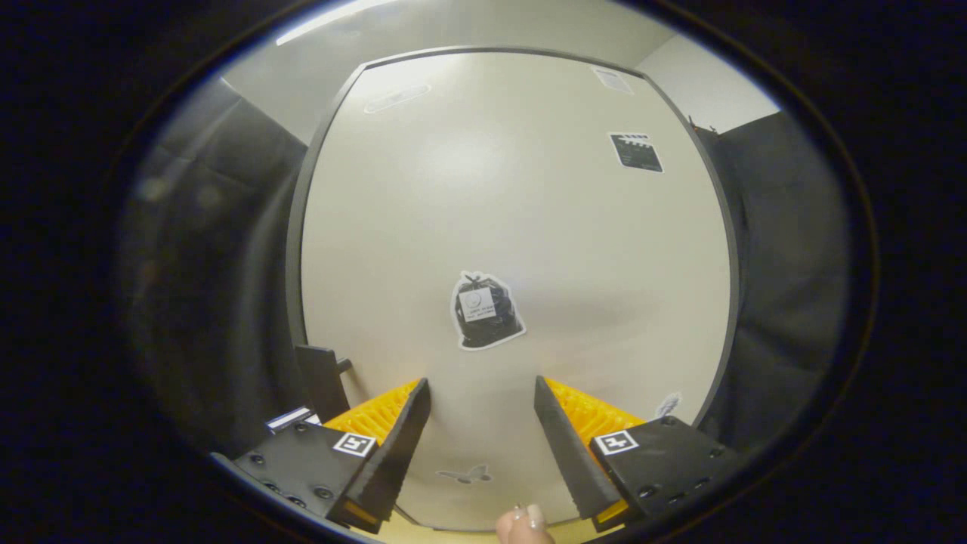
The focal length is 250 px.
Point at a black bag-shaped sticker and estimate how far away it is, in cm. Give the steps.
Pixel: (488, 319)
Edge pixels: (454, 316), (510, 297)
Size in pixels = √((510 − 454)² + (316 − 297)²) = 59 px
Physical size ≈ 3.6 cm
Depth = focal length × physical size / size in pixels = 250 × 3.6 / 59 = 15.3 cm
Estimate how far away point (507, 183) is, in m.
0.14
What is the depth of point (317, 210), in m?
0.16
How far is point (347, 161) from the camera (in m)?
0.16
